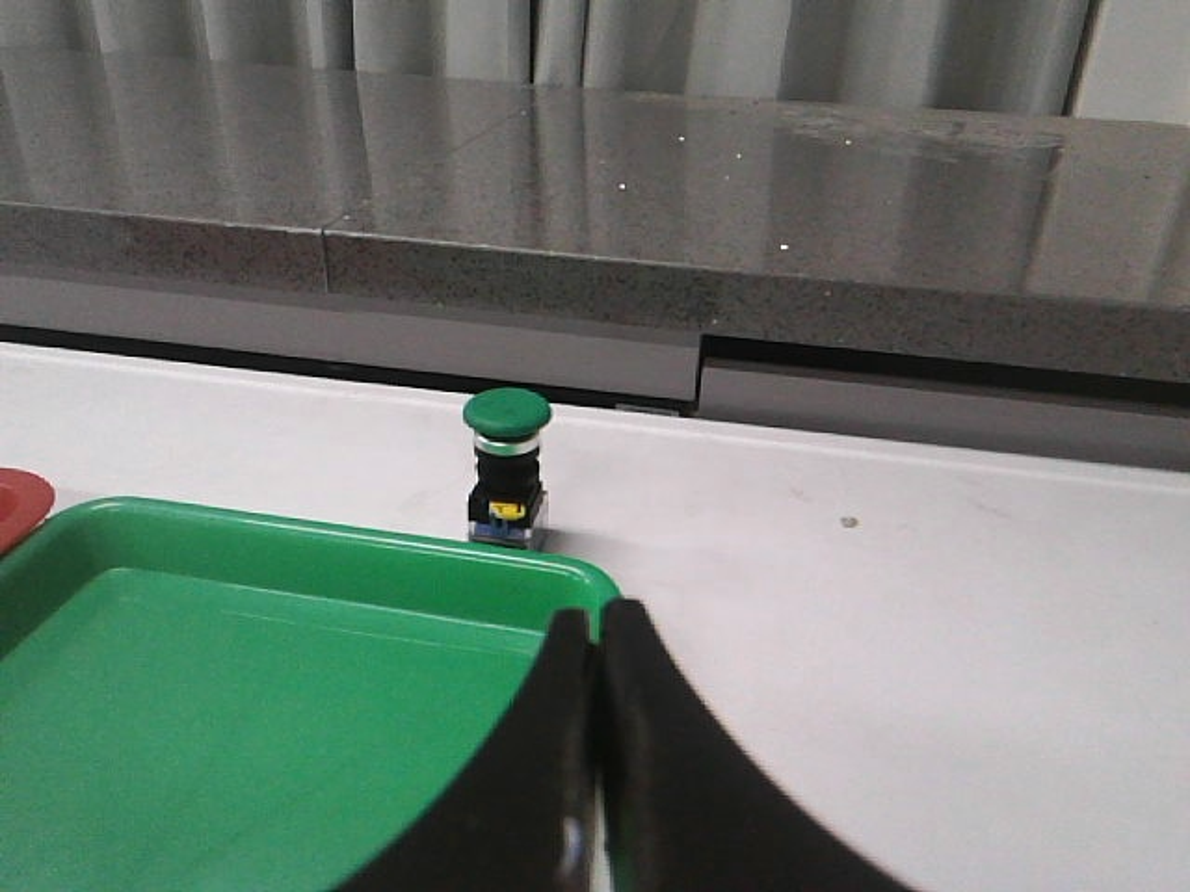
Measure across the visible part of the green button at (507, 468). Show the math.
Real size ≈ 6.9 cm
Edges: (507, 389), (507, 545)
Size in the image = 545 - 389 = 156 px
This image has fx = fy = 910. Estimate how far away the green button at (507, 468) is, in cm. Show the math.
Distance from the camera = focal length × real size / size in the image = 910 × 6.9 / 156 = 40.2 cm
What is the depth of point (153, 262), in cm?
55.7
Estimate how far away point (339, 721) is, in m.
0.334
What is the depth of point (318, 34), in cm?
108.1
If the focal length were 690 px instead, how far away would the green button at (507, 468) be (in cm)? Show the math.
Distance from the camera = focal length × real size / size in the image = 690 × 6.9 / 156 = 30.5 cm
